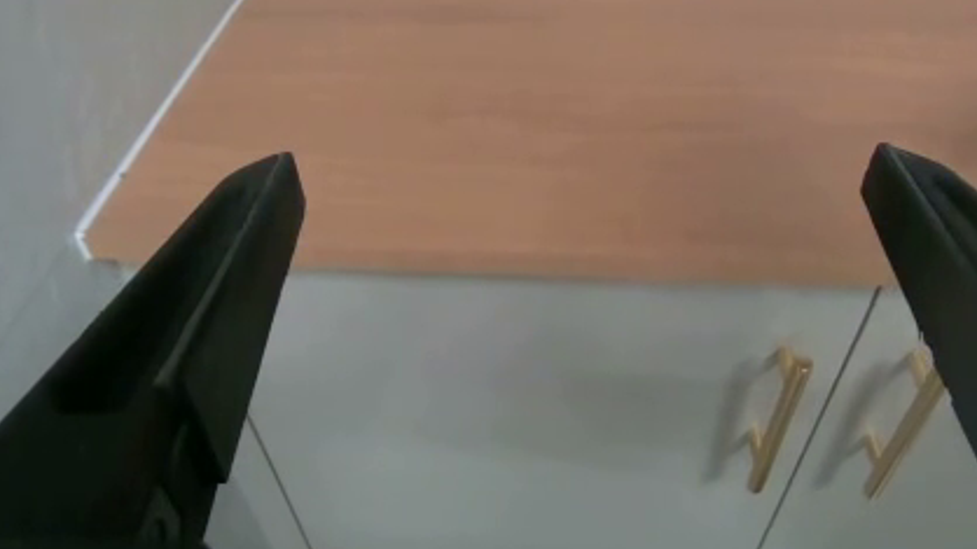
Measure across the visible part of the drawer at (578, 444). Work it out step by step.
Physical span ≈ 38.7 cm
Edges: (259, 434), (801, 451)
Apparent span = √((801 − 259)² + (451 − 434)²) = 542 px
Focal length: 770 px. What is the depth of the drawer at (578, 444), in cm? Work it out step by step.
Distance = focal length × physical span ÷ apparent span = 770 × 38.7 ÷ 542 = 55.0 cm
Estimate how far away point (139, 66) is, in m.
0.45
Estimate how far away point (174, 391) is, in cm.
8.3
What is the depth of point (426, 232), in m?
0.41
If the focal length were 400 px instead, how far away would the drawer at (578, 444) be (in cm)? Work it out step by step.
Distance = focal length × physical span ÷ apparent span = 400 × 38.7 ÷ 542 = 28.6 cm
